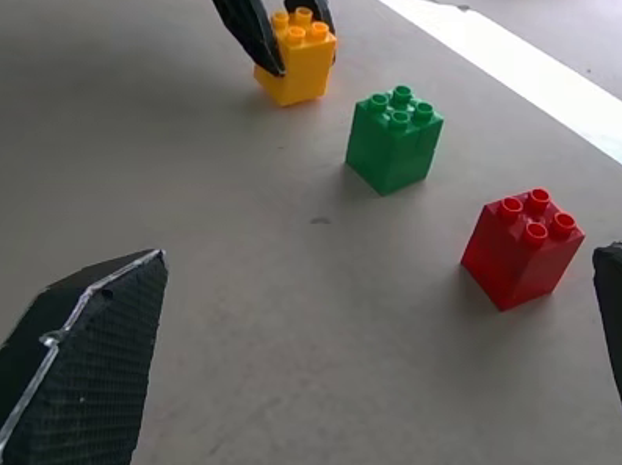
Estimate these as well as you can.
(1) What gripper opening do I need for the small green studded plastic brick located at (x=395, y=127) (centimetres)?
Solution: About 3.9 centimetres.
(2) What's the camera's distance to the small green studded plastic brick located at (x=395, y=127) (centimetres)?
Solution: About 27.3 centimetres.
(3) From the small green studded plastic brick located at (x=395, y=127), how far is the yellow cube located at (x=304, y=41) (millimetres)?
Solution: About 77 millimetres.
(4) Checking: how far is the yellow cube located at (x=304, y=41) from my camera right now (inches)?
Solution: About 12.4 inches.
